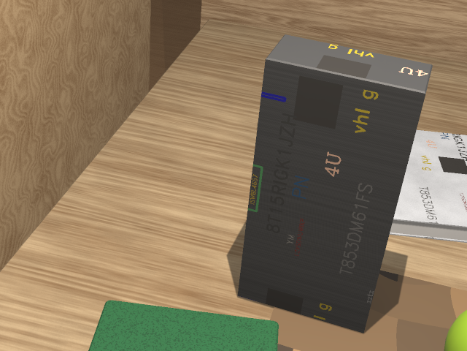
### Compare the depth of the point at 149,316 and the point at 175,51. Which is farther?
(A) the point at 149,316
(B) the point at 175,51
(B) the point at 175,51

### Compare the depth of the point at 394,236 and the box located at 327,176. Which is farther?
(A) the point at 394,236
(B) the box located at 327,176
(A) the point at 394,236

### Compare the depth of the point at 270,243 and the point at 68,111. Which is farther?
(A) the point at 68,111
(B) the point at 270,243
(A) the point at 68,111

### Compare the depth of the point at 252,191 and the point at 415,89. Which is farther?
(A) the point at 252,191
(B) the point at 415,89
(A) the point at 252,191

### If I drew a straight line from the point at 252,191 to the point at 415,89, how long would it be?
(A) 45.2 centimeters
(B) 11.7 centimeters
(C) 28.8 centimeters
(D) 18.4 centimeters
(B) 11.7 centimeters

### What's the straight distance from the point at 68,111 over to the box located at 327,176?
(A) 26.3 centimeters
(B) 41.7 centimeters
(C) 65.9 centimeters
(B) 41.7 centimeters

